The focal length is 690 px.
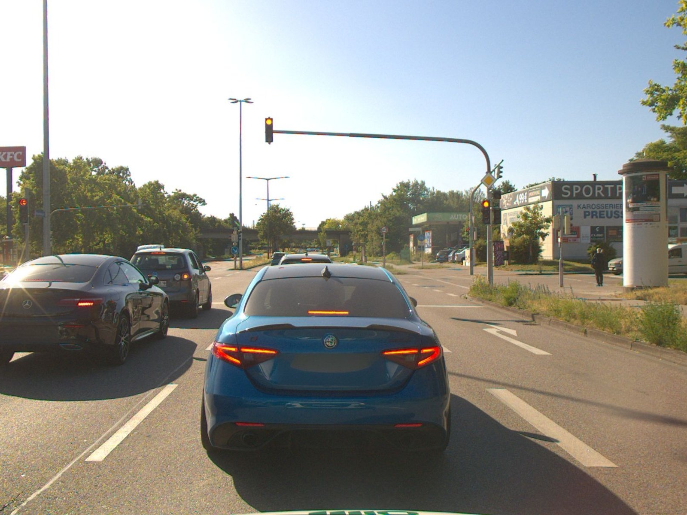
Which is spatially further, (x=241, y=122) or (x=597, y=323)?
(x=241, y=122)

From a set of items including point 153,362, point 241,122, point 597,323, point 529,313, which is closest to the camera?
point 153,362

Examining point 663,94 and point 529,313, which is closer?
point 529,313

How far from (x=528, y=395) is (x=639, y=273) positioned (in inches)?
665

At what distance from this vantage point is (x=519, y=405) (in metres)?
7.20

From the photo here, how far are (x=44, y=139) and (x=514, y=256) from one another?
3945 centimetres

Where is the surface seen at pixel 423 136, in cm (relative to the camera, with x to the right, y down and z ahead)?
(285, -413, 2486)

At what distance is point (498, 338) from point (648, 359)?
9.70 ft

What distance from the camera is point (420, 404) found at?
4.50 meters

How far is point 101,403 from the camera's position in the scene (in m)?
6.92

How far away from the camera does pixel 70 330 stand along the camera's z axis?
27.7ft

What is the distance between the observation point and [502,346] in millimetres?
11926

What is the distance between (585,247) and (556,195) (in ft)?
15.2

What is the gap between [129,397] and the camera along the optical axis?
286 inches

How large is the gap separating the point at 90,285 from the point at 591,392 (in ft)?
20.6

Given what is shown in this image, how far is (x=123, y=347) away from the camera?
923 cm

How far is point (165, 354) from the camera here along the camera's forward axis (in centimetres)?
1036

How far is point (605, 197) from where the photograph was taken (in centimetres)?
5605

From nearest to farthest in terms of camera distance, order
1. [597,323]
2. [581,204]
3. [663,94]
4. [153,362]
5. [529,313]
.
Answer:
1. [153,362]
2. [597,323]
3. [529,313]
4. [663,94]
5. [581,204]

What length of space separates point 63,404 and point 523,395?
16.0ft

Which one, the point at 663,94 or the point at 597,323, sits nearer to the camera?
the point at 597,323

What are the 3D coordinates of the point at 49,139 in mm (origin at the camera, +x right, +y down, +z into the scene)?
(-10822, -4137, 25256)

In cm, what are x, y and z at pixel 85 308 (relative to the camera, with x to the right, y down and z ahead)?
(-318, 60, 847)
